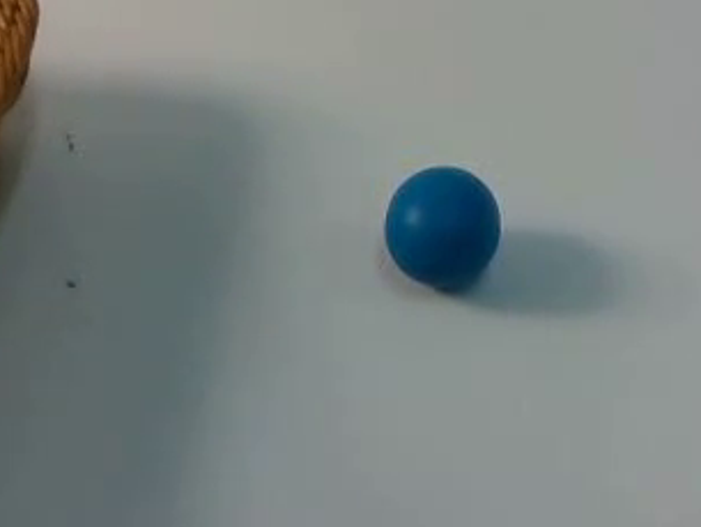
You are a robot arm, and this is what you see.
1. what depth is the ball near [440, 226] at
Report lengths in inches.
18.8
2. Depth estimate for the spot at [58, 454], please. Report lengths in inches.
17.7
3. Could you check if the spot at [134, 268] is closer to the camera than 42 inches?
Yes
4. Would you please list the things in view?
A blue ball, part of a brown woven object, and a pale surface with a couple of small dark marks.
5. Estimate the distance that separates the ball near [440, 226] and the spot at [561, 378]. Report lengths in inches.
2.6
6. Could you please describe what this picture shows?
A smooth blue ball rests on a pale surface, with shadows across it and part of a brown woven object at the upper left edge.
